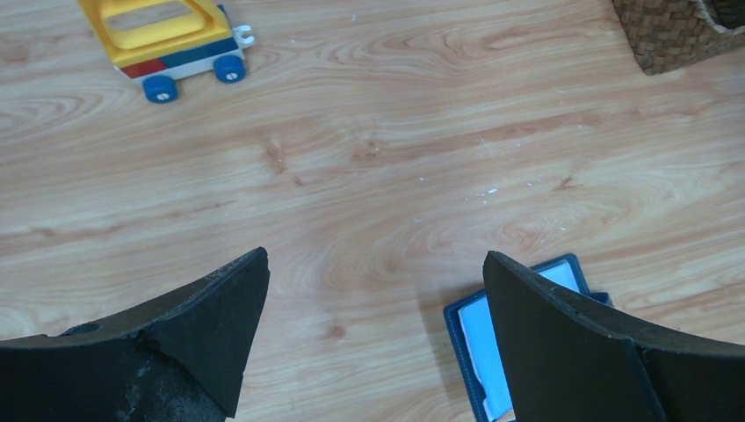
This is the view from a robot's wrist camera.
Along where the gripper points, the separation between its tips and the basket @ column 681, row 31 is 263 mm.
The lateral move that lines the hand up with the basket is 273 mm to the right.
